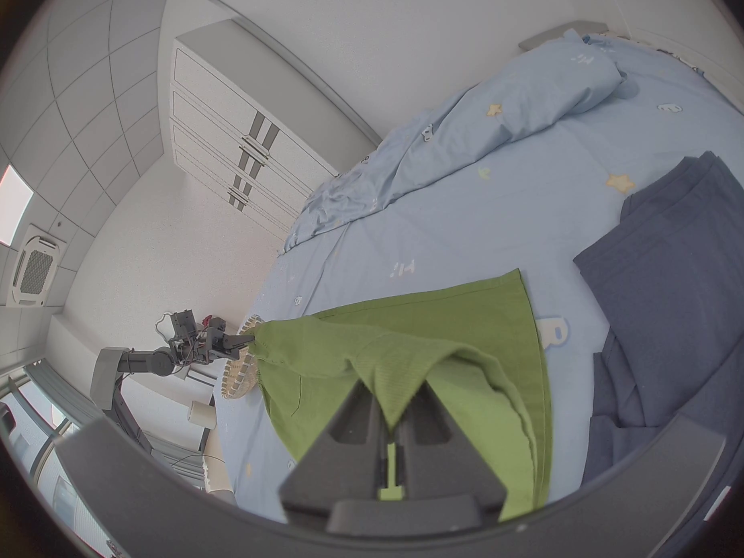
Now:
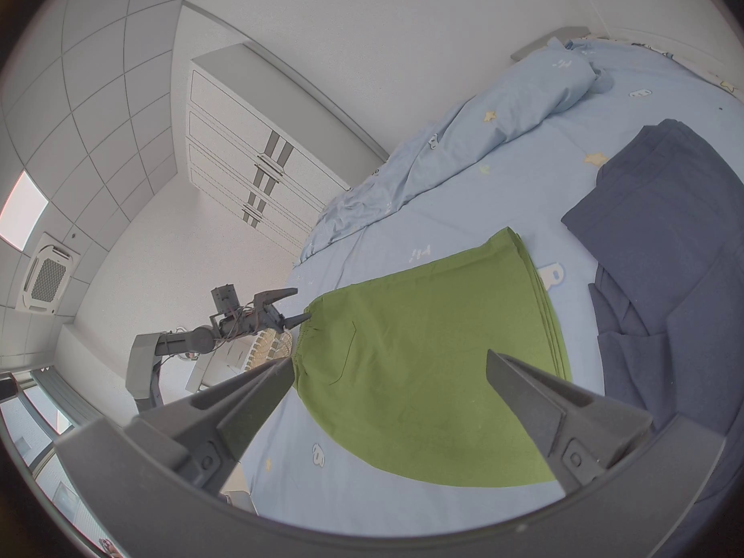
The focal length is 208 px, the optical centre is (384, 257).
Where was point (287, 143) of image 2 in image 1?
[272, 125]
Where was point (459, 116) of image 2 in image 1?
[459, 105]
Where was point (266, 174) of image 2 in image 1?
[251, 157]
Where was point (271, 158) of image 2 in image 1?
[256, 140]
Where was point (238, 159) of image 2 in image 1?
[222, 140]
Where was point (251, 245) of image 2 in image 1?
[237, 229]
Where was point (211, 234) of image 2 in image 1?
[196, 217]
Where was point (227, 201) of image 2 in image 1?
[213, 184]
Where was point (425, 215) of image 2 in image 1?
[413, 221]
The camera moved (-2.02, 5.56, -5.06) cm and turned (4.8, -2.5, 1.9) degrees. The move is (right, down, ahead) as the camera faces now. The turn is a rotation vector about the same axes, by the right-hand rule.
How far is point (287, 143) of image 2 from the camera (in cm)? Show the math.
Same point in image 1: (272, 125)
Lens distortion: too large to triangulate
Depth by eye ≈ 118.2 cm
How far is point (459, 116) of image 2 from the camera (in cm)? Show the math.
Same point in image 1: (459, 105)
Lens distortion: too large to triangulate
Depth by eye ≈ 50.7 cm
